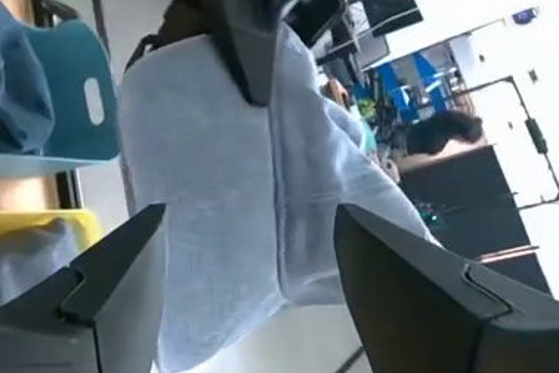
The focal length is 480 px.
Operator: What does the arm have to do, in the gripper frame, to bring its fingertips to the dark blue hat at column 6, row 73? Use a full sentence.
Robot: In the end effector's own frame, reaching the dark blue hat at column 6, row 73 takes a move of 0.208 metres to the left, 0.043 metres down and 0.345 metres forward.
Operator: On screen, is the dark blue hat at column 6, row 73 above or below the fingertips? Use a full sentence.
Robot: The dark blue hat at column 6, row 73 appears above the fingertips in the picture.
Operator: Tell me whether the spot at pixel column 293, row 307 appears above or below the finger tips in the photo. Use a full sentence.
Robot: The spot at pixel column 293, row 307 appears below the finger tips in the photo.
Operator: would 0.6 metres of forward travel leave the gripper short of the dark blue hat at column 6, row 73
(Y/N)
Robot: N
